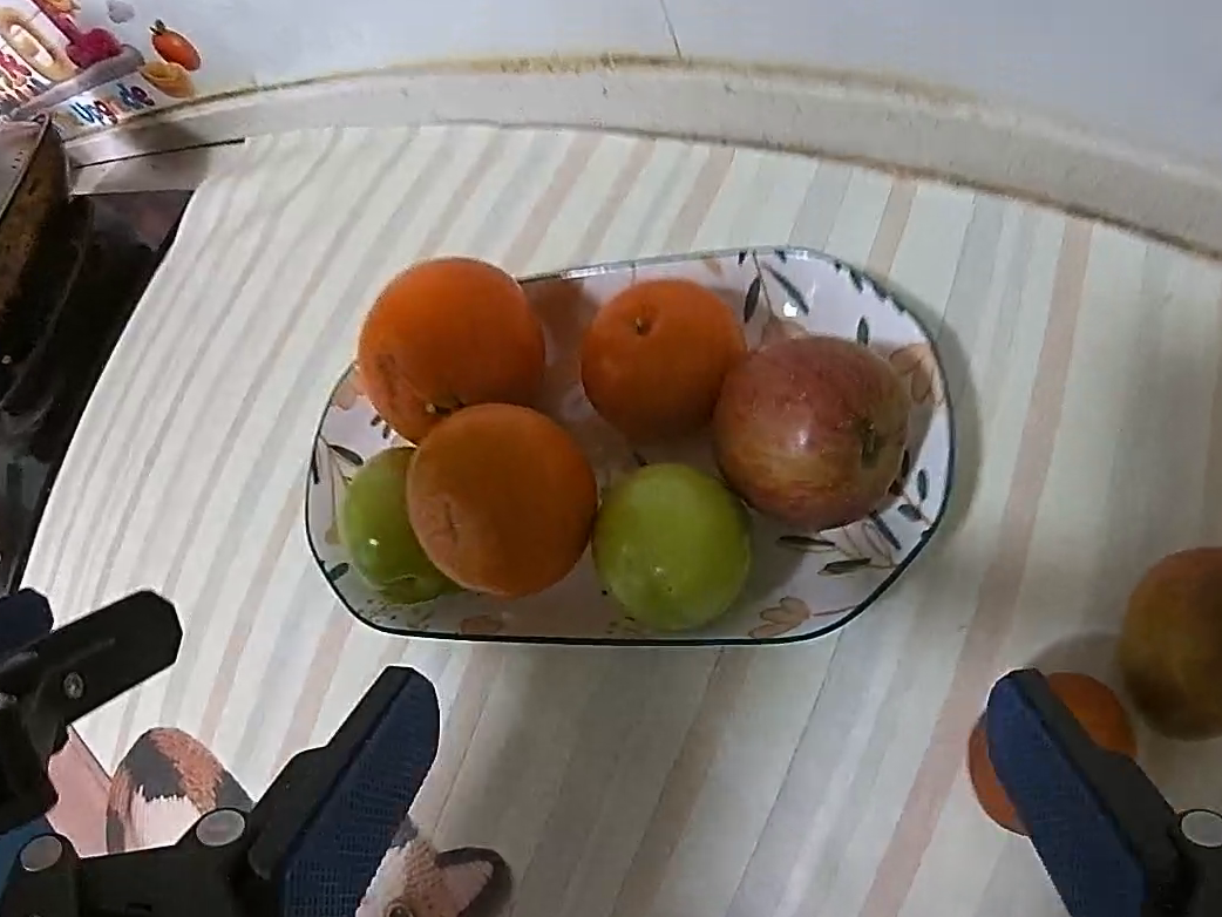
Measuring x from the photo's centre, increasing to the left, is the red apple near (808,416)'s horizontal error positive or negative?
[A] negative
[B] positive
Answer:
[A]
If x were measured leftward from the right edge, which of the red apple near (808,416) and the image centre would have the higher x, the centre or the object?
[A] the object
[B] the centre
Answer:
[B]
